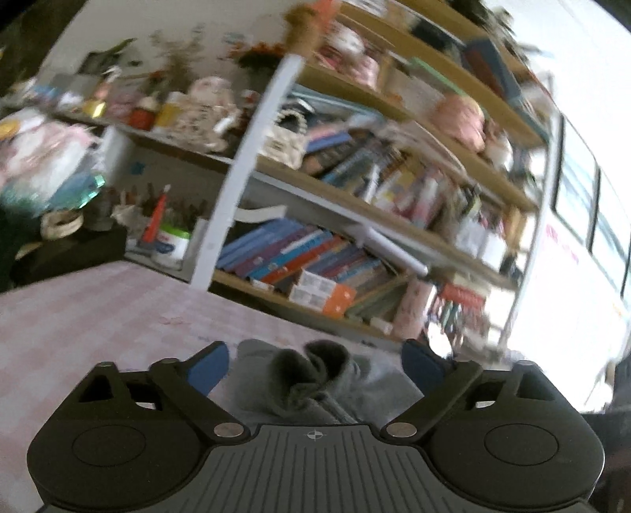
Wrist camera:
Q: Does pixel column 142, row 148 fall at a range of less than 1100 mm from the camera? Write 1 for yes and 0 for no.
A: 1
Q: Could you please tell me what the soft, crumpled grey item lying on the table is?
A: A piece of grey cloth
Q: is pixel column 342, row 82 closer than 300 mm to the camera
Write 1 for yes and 0 for no.
A: 0
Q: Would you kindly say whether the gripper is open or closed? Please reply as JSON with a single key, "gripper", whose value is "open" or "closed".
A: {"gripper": "open"}
Q: How far away does the bookshelf at column 354, row 205 sit from the point where this was shot? Measure in millimetres.
A: 711 mm.
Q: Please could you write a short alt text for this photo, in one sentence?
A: A black gripper faces a crumpled grey cloth on a pink checked surface, with cluttered shelves of books and ornaments behind.
